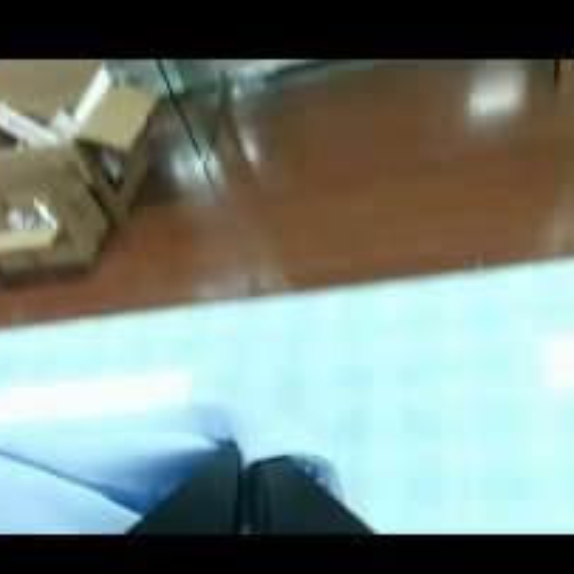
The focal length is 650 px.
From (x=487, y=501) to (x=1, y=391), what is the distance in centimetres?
68.2

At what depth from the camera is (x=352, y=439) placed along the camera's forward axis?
27.72 inches

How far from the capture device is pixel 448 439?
673 millimetres

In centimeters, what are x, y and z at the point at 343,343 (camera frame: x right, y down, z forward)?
(6.9, 7.0, 80.0)

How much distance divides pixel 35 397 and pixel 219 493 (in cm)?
82.2

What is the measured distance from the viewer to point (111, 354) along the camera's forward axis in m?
0.906

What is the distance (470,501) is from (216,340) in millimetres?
388

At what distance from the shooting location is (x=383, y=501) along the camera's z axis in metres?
0.645

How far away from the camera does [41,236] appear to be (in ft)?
5.896

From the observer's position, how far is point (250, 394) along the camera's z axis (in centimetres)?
78.7

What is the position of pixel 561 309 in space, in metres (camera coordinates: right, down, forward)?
(0.304, 0.026, 0.745)

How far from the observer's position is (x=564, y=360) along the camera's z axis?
0.700 metres

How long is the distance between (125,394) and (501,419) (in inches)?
18.40

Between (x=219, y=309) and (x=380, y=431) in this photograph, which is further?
(x=219, y=309)

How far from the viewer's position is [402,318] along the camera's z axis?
0.801 meters

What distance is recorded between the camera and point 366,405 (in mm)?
730

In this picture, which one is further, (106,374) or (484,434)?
(106,374)

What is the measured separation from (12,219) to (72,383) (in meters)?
1.069

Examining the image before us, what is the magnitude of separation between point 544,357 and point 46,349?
682mm

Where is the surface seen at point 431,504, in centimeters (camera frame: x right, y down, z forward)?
(14.0, 21.2, 63.0)
